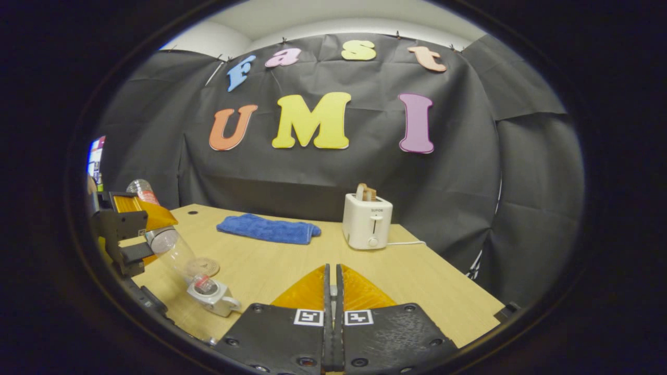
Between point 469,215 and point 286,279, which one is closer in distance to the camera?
point 286,279

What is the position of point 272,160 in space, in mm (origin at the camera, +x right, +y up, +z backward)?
(-254, 219, -721)

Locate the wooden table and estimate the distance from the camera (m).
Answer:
[417, 281], 0.320 m

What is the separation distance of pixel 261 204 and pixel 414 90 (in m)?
0.923

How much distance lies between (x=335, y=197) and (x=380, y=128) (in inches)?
14.48

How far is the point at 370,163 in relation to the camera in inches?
25.38

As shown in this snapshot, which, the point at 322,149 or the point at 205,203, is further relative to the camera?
the point at 205,203

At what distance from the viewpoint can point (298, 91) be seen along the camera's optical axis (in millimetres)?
642

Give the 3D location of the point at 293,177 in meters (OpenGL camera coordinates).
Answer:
(-0.155, 0.125, -0.714)

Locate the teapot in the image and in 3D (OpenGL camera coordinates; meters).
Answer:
(214, 301), at (-0.156, -0.150, -0.153)

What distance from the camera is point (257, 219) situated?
2.059 feet

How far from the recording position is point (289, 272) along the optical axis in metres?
0.360

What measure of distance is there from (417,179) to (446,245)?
1.208ft

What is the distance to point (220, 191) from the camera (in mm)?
793

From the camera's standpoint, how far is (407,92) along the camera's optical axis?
0.536m

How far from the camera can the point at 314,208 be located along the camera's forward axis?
73.7cm

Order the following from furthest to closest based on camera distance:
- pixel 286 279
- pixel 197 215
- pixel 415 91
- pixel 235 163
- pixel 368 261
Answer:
pixel 235 163 > pixel 197 215 > pixel 415 91 > pixel 368 261 > pixel 286 279

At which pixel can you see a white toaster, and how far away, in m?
(367, 221), 0.470 m

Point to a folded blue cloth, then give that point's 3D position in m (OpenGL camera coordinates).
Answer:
[268, 229], at (-0.214, -0.102, -0.566)

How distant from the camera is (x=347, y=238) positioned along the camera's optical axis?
0.530 m

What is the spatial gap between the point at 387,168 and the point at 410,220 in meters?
0.260

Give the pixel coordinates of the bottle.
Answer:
(171,249)
